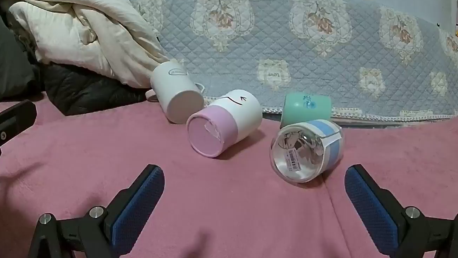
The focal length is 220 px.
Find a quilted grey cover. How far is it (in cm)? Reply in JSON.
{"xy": [270, 41], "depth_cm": 58.7}
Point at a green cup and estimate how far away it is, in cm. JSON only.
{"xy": [301, 106], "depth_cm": 39.4}
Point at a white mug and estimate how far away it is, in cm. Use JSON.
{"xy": [180, 98], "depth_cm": 34.8}
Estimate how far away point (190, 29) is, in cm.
60.1
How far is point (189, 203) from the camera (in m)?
0.196
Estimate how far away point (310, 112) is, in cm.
38.7
